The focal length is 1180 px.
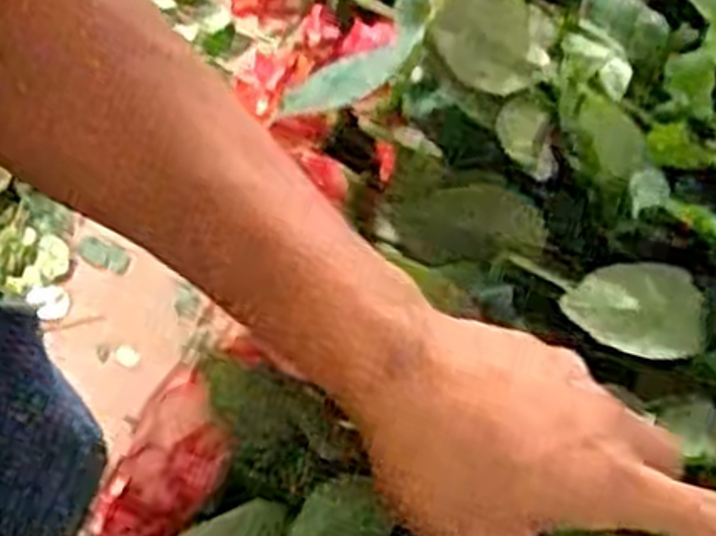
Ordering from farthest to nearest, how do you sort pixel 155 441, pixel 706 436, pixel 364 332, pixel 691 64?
pixel 691 64 > pixel 706 436 > pixel 155 441 > pixel 364 332

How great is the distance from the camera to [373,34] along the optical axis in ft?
1.841

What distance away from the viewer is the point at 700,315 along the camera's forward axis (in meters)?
0.500

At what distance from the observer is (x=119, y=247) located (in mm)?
1466

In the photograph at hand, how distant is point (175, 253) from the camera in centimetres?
40.8

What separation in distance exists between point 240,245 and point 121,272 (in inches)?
43.68

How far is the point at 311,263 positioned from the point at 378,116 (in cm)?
17.3

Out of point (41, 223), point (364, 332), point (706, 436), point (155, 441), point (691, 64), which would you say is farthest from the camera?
point (41, 223)

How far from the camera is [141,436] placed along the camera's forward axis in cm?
44.4

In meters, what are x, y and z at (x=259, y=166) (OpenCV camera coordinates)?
(-0.034, -0.035, 0.404)

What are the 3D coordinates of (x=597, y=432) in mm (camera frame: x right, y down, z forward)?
(81, 56, 405)

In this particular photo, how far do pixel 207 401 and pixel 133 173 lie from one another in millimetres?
96

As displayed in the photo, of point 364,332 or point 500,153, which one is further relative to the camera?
point 500,153

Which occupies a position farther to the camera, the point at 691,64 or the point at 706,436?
the point at 691,64

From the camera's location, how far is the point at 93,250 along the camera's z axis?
1484 millimetres

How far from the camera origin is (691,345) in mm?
495

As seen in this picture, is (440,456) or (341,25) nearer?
(440,456)

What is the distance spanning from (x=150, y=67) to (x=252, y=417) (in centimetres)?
13.4

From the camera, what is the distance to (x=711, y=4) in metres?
0.624

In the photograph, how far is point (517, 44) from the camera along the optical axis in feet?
1.710

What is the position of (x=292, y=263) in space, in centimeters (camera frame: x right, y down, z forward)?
(-2.2, -0.1, 39.4)

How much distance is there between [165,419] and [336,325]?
9.0 centimetres
